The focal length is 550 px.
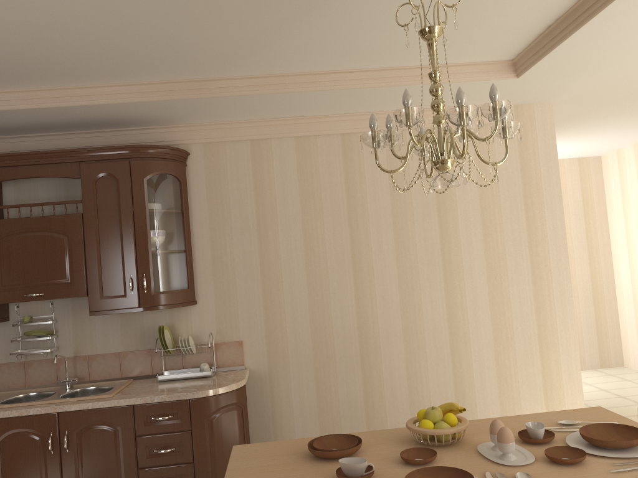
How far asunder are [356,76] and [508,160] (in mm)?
1351

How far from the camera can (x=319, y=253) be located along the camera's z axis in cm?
376

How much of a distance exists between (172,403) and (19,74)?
1927mm

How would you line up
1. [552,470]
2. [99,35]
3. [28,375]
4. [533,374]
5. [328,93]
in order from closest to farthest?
[552,470], [99,35], [328,93], [28,375], [533,374]

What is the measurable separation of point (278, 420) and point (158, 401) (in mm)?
937

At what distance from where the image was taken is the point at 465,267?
3829 millimetres

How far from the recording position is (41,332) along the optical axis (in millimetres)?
3480

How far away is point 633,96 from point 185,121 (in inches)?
124

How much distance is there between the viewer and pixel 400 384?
3.75 metres

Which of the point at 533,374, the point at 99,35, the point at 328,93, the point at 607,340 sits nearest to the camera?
the point at 99,35

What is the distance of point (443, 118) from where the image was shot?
6.28 feet

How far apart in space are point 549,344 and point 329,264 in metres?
1.63

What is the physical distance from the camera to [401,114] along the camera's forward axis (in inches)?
68.6

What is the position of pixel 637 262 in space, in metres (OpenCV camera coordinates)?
(3.50, 0.26, 6.07)

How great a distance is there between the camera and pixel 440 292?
381 cm

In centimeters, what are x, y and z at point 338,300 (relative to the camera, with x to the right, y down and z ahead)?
(13, 42, 376)

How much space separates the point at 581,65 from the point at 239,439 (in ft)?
9.62

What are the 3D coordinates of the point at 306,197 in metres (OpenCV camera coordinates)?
(-0.08, -0.28, 3.78)

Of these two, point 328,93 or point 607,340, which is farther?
point 607,340

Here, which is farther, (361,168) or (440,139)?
(361,168)

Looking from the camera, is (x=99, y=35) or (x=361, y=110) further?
(x=361, y=110)

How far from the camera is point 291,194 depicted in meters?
3.77

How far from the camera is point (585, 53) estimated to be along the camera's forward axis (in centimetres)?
298
